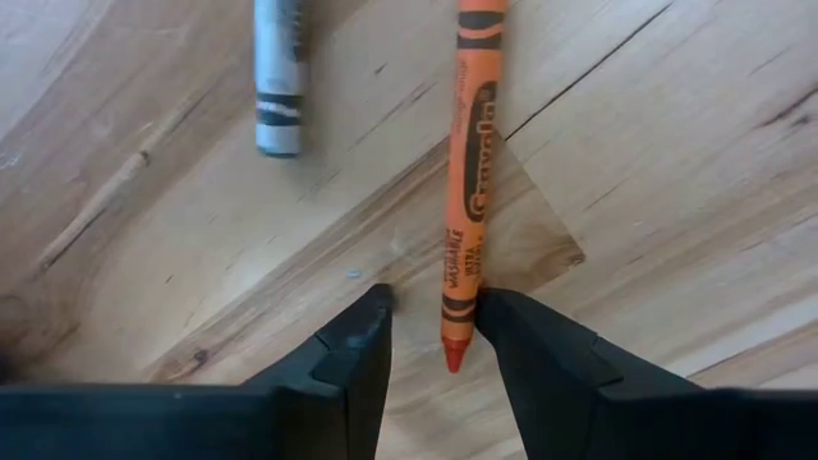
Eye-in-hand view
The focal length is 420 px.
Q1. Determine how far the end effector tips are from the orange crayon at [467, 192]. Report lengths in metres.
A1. 0.038 metres.

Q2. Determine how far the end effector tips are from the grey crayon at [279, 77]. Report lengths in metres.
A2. 0.068 metres.

